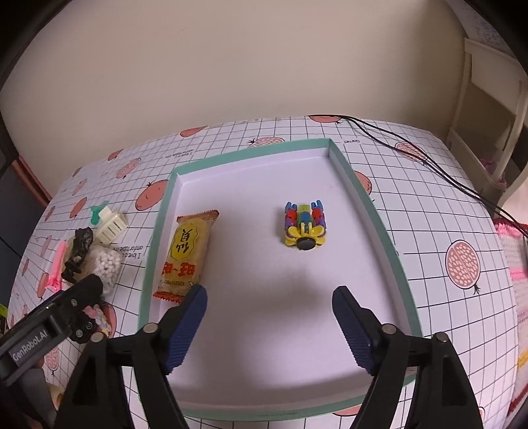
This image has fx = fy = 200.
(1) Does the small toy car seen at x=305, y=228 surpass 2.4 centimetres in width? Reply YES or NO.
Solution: YES.
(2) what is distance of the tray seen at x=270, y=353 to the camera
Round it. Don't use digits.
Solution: Fourteen centimetres.
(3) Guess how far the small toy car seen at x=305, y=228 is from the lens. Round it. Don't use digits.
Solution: Sixteen centimetres.
